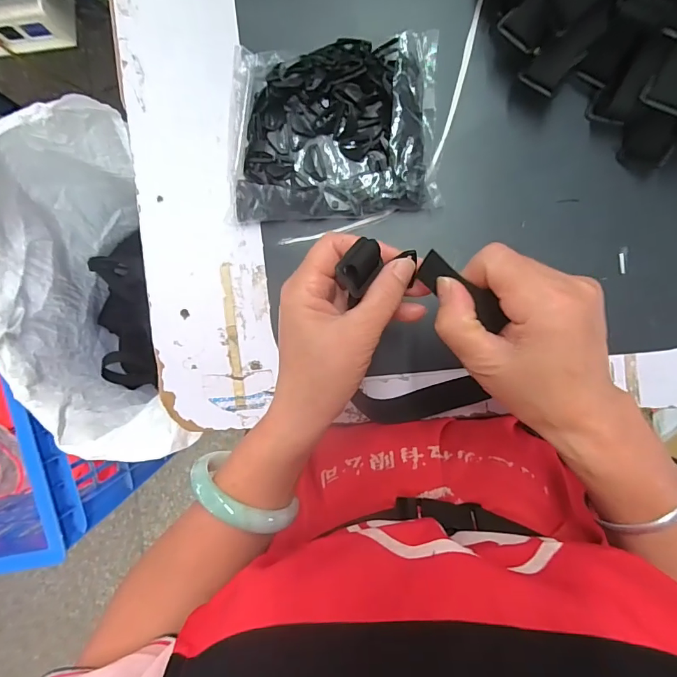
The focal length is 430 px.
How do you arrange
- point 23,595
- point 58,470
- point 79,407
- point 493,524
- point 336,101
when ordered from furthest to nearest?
point 23,595, point 58,470, point 79,407, point 336,101, point 493,524

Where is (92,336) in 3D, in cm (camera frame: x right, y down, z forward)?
(-39.2, -0.4, 68.4)

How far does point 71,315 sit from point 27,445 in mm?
190

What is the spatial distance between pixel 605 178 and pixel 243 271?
12.42 inches

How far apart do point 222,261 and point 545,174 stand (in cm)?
28.8

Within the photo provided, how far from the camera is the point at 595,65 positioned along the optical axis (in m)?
0.331

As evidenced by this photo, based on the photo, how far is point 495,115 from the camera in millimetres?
359

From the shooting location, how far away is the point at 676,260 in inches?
13.99

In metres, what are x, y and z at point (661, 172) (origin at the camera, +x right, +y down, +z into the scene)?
(0.261, -0.134, 0.348)

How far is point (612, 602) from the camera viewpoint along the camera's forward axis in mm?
174

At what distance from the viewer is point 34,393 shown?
50.3cm

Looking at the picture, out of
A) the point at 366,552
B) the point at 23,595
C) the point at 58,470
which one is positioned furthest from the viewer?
the point at 23,595

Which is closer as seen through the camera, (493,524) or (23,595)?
(493,524)

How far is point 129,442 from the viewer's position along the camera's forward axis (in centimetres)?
49.5

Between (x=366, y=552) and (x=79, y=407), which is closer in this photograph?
(x=366, y=552)

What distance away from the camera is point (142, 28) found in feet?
1.237

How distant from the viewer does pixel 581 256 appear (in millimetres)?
365

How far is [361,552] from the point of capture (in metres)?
0.207

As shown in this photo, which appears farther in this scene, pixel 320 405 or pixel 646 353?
pixel 646 353

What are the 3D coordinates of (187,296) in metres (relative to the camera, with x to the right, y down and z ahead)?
(-0.139, -0.039, 0.396)

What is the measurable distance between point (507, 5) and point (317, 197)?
20.1cm

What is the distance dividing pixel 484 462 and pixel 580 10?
1.042 feet

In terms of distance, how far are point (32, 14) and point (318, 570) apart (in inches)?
21.41
